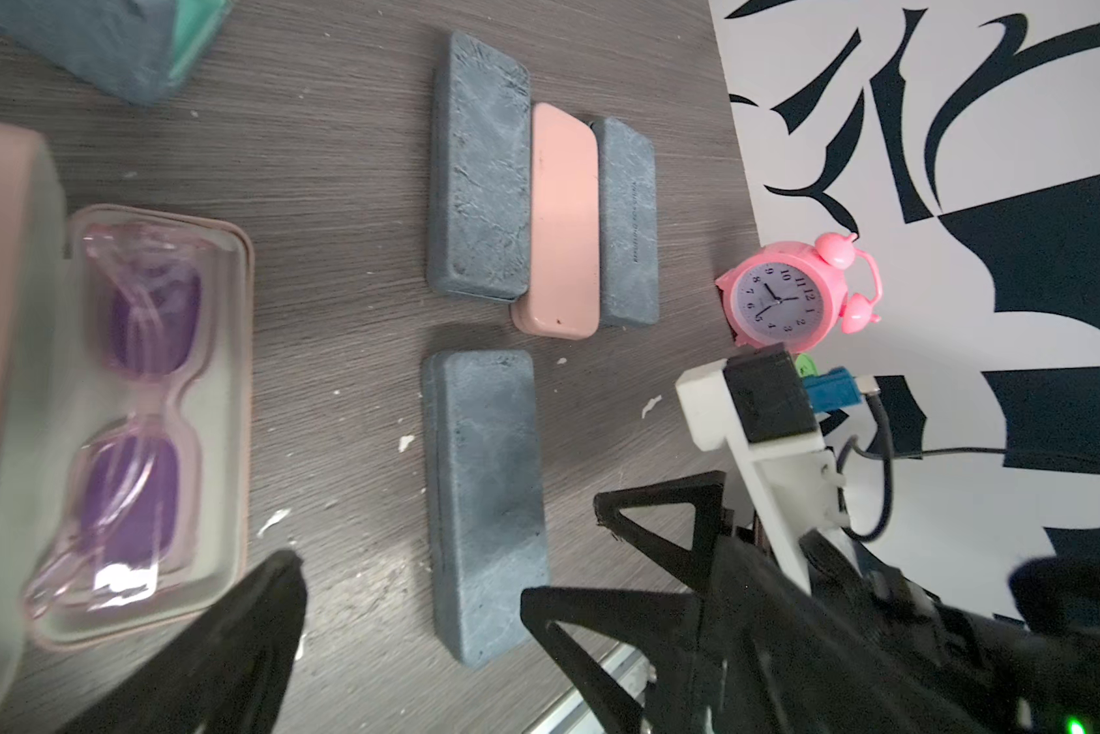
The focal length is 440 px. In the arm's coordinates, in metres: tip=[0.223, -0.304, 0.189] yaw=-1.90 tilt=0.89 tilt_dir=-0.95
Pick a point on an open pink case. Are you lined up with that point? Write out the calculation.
Open pink case: pixel (218, 494)
Spot straight below the gripper: (314, 490)
Error right in the picture ≈ -0.043 m
Error up in the picture ≈ 0.001 m
Picture right, in the arm's axes = (cos(yaw), sin(yaw)) = (cos(-1.90), sin(-1.90)) = (-0.323, -0.946)
Picture up, in the arm's axes = (-sin(yaw), cos(yaw)) = (0.946, -0.323)
Move = error right × picture right + error up × picture up = -0.043 × (-0.323, -0.946) + 0.001 × (0.946, -0.323) = (0.015, 0.040) m
Goal = tip + move = (0.223, -0.304) + (0.015, 0.040) = (0.238, -0.264) m
Length of the move = √(0.015² + 0.040²) = 0.043 m
Lined up (within 0.02 m)? 0.043 ≥ 0.02, so no
